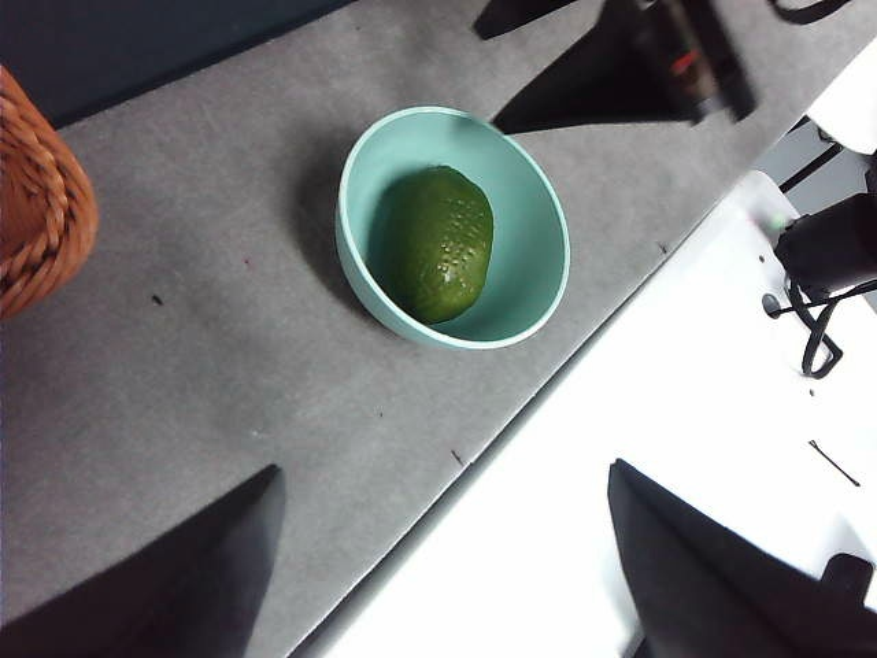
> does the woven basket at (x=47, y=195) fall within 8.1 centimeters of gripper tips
No
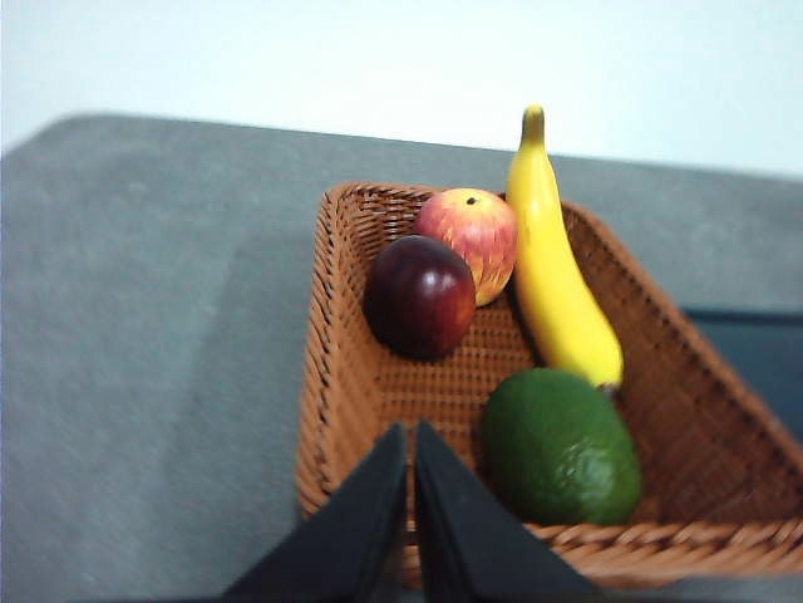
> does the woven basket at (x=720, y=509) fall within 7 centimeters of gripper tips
No
